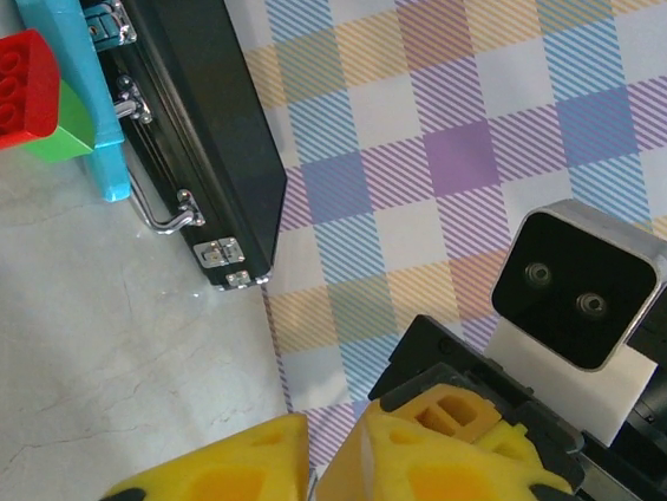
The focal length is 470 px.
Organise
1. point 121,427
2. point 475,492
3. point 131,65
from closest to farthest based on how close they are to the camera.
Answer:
point 475,492, point 121,427, point 131,65

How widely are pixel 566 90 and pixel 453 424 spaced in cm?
61.4

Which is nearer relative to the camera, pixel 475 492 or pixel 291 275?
pixel 475 492

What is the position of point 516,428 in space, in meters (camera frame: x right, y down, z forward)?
(0.054, 0.052, 0.135)

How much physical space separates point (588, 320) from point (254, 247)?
0.325 m

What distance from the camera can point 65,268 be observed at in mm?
273

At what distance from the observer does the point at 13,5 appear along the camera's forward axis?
27.7cm

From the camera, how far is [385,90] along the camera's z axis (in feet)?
2.131

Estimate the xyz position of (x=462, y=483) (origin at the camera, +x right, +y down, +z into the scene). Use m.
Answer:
(0.020, 0.036, 0.070)

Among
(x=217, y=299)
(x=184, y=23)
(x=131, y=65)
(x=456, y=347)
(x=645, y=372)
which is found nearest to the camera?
(x=645, y=372)

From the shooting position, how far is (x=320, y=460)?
2.267 feet

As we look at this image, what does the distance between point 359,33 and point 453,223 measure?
0.295 m

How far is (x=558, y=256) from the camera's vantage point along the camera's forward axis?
0.473ft

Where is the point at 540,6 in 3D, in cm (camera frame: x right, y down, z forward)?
(27.2, -32.0, 61.4)

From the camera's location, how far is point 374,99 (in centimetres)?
65.2

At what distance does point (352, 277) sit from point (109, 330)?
0.407 metres

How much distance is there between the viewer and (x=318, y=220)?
670 mm

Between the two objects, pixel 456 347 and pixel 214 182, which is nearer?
pixel 456 347

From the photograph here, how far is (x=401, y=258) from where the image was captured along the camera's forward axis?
65.7 centimetres

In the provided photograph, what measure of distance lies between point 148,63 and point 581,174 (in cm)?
54.5

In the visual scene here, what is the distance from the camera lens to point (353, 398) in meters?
0.677

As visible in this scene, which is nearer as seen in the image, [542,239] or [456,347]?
[542,239]

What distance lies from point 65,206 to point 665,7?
71.8cm
